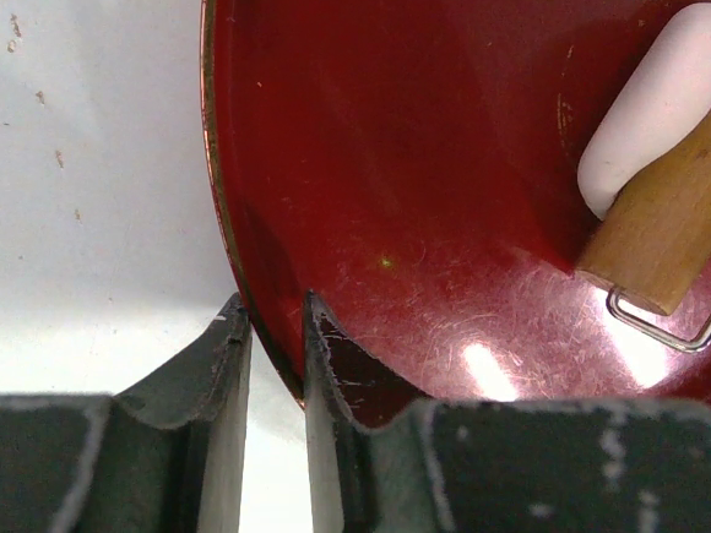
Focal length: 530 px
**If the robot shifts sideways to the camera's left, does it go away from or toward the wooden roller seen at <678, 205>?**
away from

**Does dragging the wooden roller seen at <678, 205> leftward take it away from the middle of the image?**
no

